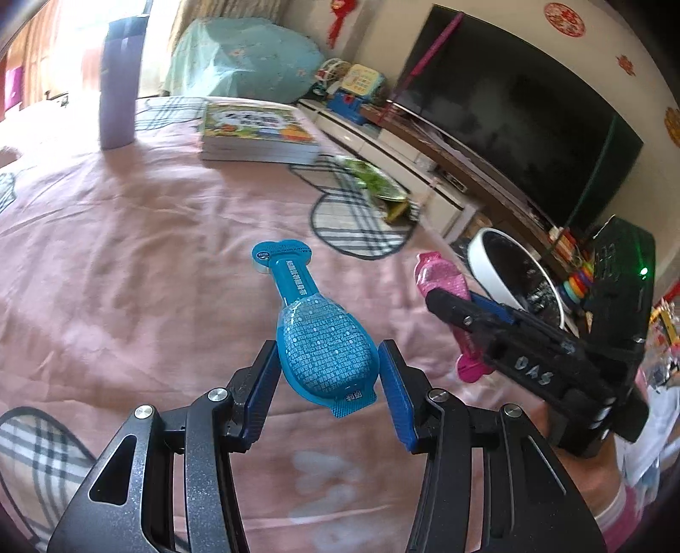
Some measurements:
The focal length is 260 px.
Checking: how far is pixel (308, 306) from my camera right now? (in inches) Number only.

4.9

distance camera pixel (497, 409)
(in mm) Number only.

176

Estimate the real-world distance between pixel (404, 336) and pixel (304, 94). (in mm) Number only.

1685

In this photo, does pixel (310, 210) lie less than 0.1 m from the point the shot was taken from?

no

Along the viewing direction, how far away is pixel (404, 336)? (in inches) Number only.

7.9

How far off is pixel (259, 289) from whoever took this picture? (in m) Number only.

0.186

